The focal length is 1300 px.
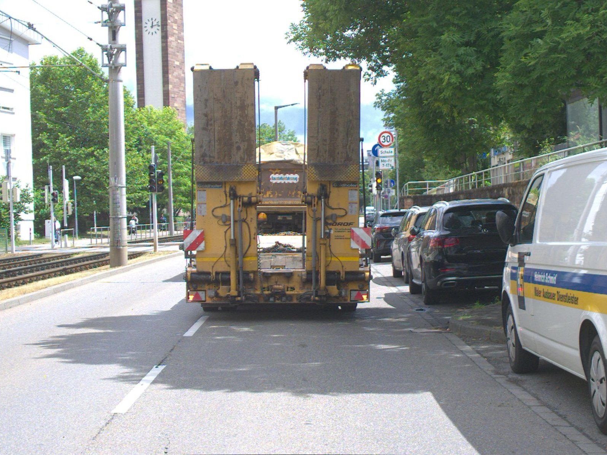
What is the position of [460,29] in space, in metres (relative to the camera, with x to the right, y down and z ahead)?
(1.71, -2.14, 14.17)

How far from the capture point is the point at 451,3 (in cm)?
1407

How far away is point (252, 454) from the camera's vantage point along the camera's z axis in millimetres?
8317

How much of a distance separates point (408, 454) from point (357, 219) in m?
9.24

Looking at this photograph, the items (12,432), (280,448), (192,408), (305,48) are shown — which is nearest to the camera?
(280,448)

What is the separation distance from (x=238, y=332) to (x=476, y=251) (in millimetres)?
4781

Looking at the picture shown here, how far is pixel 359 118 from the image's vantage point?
56.7 feet

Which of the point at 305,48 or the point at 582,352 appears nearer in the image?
the point at 582,352

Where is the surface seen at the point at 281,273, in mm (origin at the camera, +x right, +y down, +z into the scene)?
(-302, 626, 17667)

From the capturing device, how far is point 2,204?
67.9m

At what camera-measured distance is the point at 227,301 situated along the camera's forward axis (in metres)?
17.6

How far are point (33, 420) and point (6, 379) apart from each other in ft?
8.32

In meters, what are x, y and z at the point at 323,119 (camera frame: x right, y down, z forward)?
(0.26, -1.42, 17.27)

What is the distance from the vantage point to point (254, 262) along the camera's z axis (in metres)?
17.4

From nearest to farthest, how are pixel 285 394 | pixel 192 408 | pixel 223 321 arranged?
pixel 192 408
pixel 285 394
pixel 223 321

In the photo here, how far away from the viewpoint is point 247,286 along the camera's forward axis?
57.2 ft

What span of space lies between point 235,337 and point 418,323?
2982 mm

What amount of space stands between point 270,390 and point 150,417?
1.76 meters

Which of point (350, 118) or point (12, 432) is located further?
point (350, 118)

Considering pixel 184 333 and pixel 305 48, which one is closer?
pixel 184 333

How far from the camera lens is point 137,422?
9580 millimetres

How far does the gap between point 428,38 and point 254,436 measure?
26.1ft

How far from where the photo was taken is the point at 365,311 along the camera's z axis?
19016 mm
